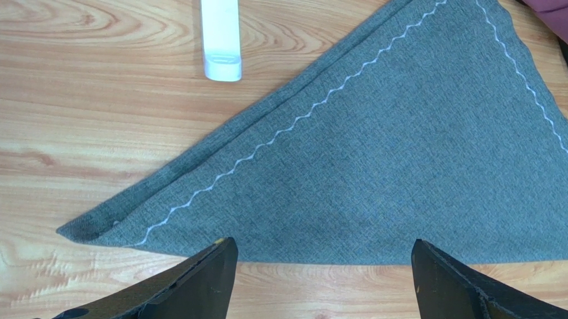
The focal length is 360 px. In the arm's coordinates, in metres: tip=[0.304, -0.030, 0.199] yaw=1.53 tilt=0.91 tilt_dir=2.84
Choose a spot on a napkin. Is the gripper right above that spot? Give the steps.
Napkin: at (399, 166)
Where the gripper would land: (259, 221)
Gap right in the image ≈ 0.144 m
Gap up in the image ≈ 0.057 m
Image right, in the arm's axes = (cos(yaw), sin(yaw)) = (cos(1.53), sin(1.53)) = (0.041, 0.999)
Image up, in the arm's axes = (-sin(yaw), cos(yaw)) = (-0.999, 0.041)
Move = gap right * image right + gap up * image up = 0.144 * (0.041, 0.999) + 0.057 * (-0.999, 0.041) = (-0.051, 0.146) m
New position = tip + move = (0.304, -0.030) + (-0.051, 0.146) = (0.253, 0.116) m
Length of the move = sqrt((-0.051)^2 + 0.146^2) = 0.155 m
Lined up (within 0.02 m)? 0.155 >= 0.02, so no
